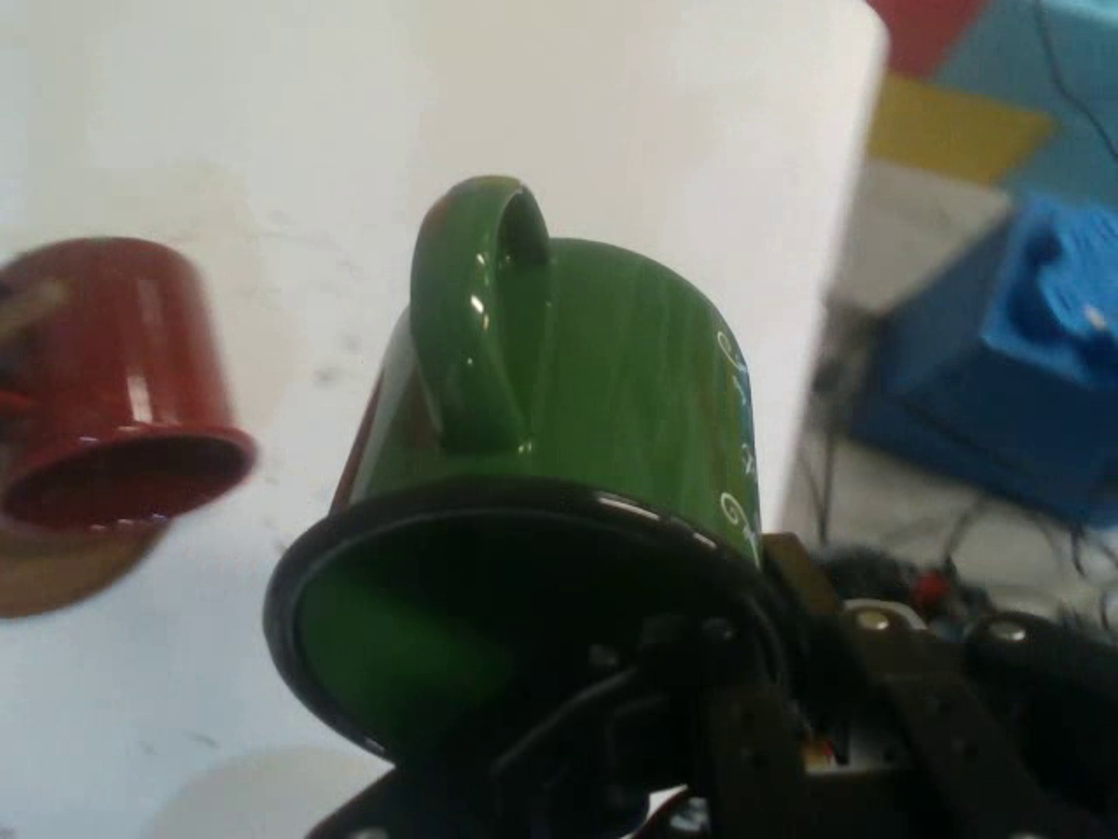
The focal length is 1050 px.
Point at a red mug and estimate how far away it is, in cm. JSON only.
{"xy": [121, 390], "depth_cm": 38.5}
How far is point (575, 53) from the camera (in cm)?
59.5
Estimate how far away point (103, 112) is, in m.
0.552
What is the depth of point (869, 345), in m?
1.637
